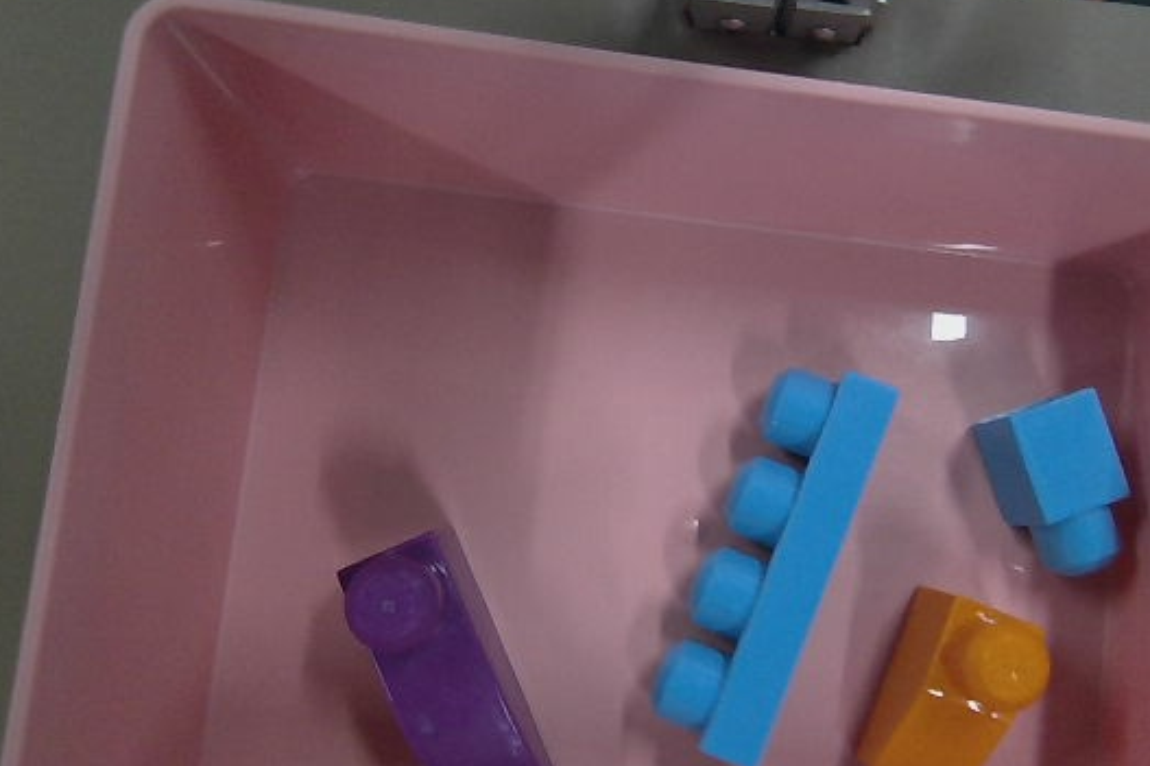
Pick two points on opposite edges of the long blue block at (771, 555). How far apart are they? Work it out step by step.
Real span ≈ 12.4 cm
Endpoints: (700, 745), (838, 381)
Apparent span = √((838 − 700)² + (745 − 381)²) = 389 px
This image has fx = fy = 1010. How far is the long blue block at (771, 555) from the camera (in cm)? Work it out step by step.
Distance = focal length × real span ÷ apparent span = 1010 × 12.4 ÷ 389 = 32.2 cm
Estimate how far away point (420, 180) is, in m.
0.350
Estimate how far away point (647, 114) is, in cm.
28.4
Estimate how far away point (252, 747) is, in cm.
33.2
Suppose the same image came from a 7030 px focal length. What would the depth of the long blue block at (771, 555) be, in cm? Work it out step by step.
Distance = focal length × real span ÷ apparent span = 7030 × 12.4 ÷ 389 = 224.1 cm
